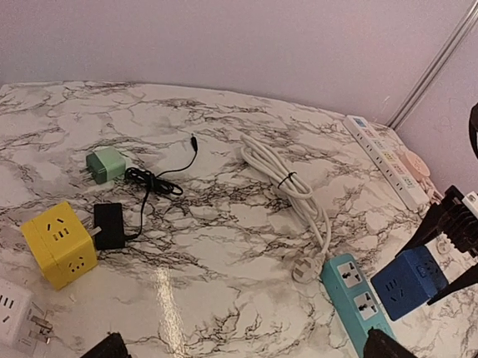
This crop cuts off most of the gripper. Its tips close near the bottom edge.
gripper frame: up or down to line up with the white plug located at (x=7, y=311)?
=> down
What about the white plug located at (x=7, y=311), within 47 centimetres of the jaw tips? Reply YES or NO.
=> YES
